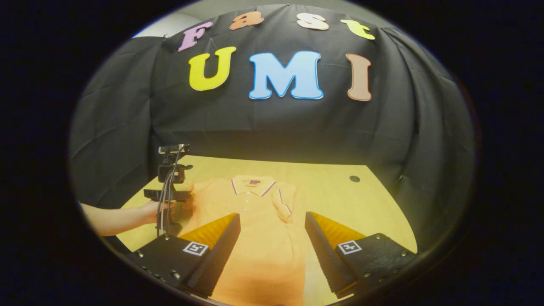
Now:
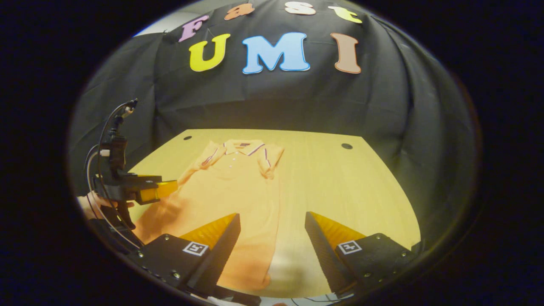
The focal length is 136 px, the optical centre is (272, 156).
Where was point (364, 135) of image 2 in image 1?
[369, 164]
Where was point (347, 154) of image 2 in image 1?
[355, 187]
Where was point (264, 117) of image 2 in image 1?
[271, 148]
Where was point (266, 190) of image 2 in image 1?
[289, 237]
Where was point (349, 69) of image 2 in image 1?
[360, 97]
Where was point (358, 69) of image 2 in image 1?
[368, 96]
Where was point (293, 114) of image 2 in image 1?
[301, 145]
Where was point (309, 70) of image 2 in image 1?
[322, 98]
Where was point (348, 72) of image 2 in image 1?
[360, 100]
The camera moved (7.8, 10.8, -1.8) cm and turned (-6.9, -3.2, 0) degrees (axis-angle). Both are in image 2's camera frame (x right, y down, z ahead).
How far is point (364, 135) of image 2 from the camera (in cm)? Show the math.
In image 1: (369, 164)
Lens distortion: too large to triangulate
Estimated depth ≈ 63.1 cm
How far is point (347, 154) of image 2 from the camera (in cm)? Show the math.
In image 1: (355, 187)
Lens distortion: too large to triangulate
Estimated depth ≈ 48.8 cm
